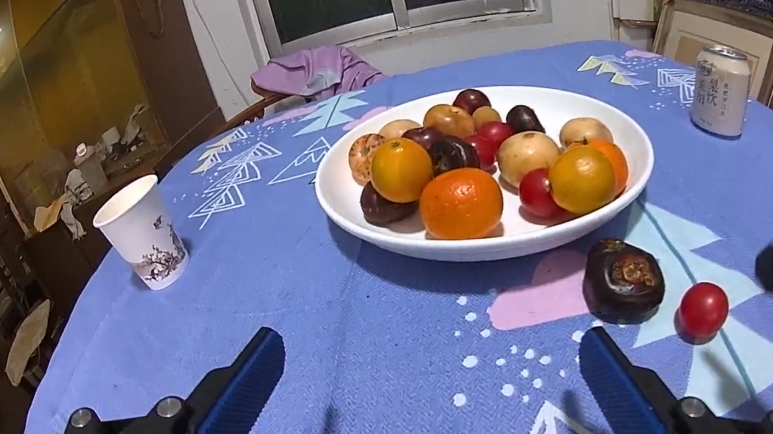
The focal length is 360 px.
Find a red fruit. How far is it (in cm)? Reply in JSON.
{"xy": [539, 203], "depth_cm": 20.6}
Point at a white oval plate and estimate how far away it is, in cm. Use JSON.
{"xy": [513, 237], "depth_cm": 16.7}
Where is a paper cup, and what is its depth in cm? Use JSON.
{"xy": [133, 219], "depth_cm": 21.3}
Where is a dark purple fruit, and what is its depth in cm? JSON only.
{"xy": [624, 283], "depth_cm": 15.6}
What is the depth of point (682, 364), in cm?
13.4
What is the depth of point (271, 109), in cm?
122.2
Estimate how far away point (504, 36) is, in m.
1.254
